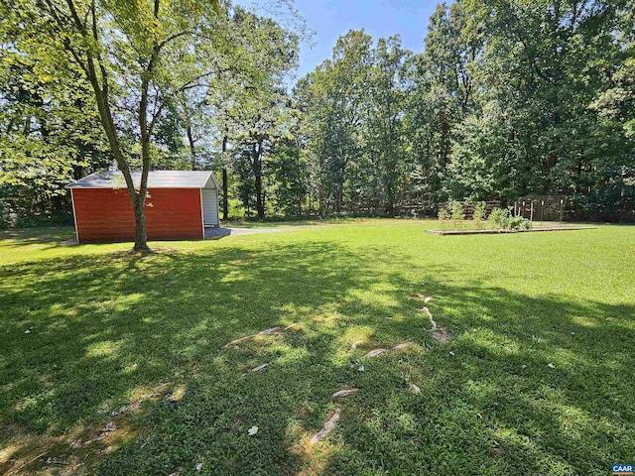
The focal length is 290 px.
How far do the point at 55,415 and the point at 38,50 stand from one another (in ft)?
24.1

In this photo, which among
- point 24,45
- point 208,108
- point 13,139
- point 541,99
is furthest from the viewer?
point 541,99

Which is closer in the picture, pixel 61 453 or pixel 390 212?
pixel 61 453

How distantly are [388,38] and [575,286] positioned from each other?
26159mm

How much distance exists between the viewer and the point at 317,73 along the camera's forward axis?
80.8ft

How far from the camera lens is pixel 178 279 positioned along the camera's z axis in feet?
17.5

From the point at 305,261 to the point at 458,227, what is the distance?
764 centimetres

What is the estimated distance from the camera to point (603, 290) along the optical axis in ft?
13.0

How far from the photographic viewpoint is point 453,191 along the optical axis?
21.3 m

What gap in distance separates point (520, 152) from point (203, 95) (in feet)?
59.5

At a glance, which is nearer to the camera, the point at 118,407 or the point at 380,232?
the point at 118,407

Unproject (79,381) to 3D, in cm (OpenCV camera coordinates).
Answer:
(-187, 113, 230)

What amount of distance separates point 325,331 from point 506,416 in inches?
64.6

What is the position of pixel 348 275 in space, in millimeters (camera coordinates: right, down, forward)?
(560, 666, 5238)

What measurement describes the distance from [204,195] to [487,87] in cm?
1943

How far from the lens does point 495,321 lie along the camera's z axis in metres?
3.14

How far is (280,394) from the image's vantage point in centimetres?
210

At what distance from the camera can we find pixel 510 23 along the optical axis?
56.2 feet

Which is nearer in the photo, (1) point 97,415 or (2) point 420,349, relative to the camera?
(1) point 97,415

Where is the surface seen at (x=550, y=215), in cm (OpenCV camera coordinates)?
(1344, -129, 1689)

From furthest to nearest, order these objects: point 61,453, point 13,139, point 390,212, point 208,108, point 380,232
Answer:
1. point 390,212
2. point 380,232
3. point 208,108
4. point 13,139
5. point 61,453

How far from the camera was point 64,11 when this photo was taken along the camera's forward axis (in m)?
6.63

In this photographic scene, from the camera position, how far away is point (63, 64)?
251 inches
